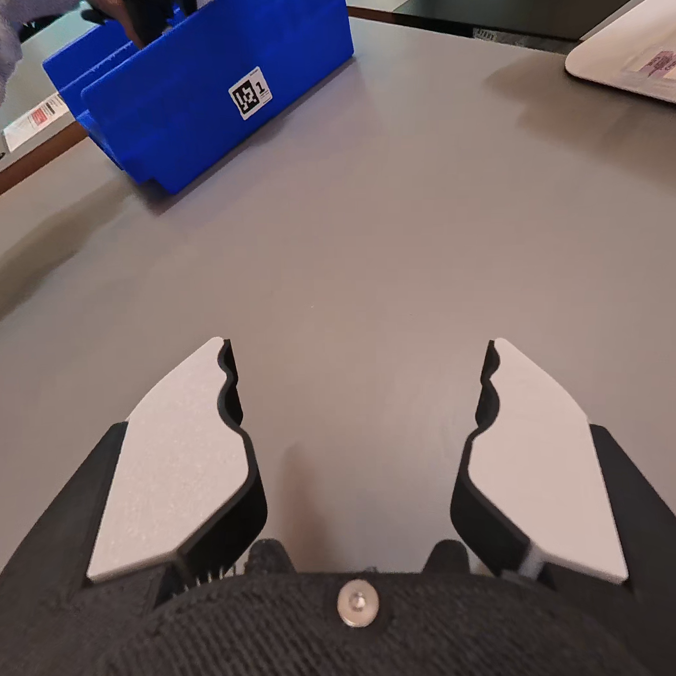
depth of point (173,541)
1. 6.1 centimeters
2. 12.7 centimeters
1
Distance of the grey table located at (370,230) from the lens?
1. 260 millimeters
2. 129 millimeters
1
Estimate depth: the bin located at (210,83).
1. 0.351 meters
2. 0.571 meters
1
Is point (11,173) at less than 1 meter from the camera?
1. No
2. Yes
2
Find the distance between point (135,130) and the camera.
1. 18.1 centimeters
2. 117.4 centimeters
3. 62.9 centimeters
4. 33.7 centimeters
4
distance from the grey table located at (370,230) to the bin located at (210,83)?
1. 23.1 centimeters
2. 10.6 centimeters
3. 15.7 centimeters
1
